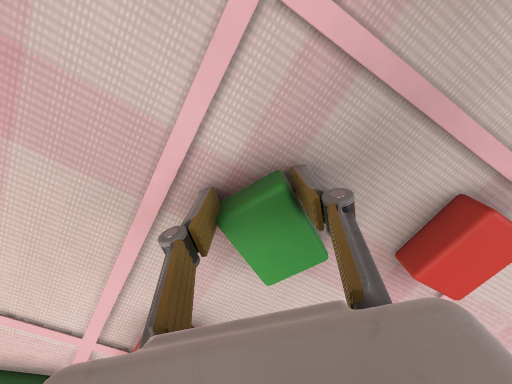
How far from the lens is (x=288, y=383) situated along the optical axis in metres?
0.039

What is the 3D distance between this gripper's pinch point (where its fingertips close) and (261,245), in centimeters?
3.6

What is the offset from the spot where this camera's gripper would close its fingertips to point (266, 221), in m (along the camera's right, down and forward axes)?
(0.008, 0.016, -0.011)

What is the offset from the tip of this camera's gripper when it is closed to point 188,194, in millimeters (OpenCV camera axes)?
(-56, -3, 16)

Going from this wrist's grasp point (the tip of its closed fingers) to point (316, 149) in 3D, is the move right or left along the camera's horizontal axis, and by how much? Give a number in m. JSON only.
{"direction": "right", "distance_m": 0.047}

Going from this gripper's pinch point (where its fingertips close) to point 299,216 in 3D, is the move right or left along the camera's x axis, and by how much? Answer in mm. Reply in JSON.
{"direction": "right", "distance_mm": 31}

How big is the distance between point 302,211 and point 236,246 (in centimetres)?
5.6

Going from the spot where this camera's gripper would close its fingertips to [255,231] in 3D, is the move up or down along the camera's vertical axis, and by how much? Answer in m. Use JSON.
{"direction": "down", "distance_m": 0.024}

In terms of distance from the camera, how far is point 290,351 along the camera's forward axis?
43mm

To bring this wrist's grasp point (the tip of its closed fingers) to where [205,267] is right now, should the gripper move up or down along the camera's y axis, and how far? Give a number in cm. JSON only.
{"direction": "down", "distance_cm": 7.0}

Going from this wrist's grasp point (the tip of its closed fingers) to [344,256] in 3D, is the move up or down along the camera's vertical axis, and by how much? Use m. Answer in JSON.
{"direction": "down", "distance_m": 0.019}

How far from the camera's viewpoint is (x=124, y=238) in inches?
8.11

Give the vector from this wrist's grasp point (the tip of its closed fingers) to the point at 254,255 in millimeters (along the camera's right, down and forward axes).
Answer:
(-1, 44, 2)

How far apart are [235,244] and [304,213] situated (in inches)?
2.24

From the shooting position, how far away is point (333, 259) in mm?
223

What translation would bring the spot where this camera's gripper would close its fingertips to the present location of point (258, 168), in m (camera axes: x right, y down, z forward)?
(0.002, -0.024, 0.008)

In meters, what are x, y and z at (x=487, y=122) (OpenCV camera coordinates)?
(0.174, -0.052, 0.169)

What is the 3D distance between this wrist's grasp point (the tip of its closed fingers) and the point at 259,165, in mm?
27

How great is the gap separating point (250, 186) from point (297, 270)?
0.257 ft

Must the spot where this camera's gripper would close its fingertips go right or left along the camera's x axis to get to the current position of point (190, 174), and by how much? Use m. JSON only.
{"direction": "left", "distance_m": 0.053}
